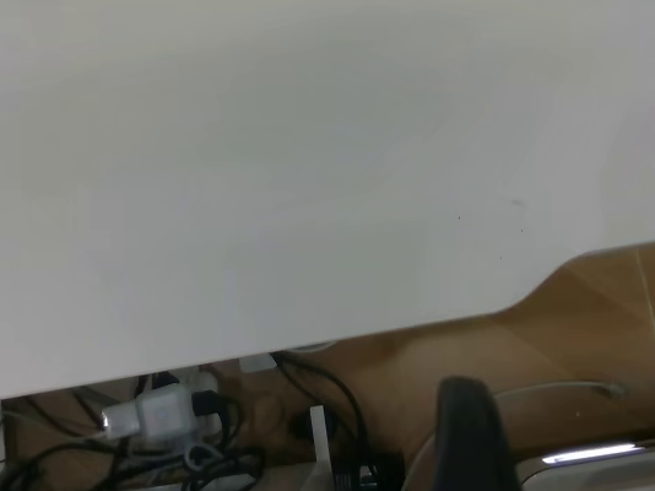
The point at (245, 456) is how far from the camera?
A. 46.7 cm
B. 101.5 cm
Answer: B
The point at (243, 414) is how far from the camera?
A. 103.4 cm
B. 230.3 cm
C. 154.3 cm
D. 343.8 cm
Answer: A
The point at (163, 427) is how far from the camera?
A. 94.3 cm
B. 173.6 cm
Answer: A
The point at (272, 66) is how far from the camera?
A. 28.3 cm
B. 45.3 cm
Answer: B
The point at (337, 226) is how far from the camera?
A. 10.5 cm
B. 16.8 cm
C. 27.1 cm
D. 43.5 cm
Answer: D
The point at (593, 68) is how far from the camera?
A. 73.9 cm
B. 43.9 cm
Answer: B
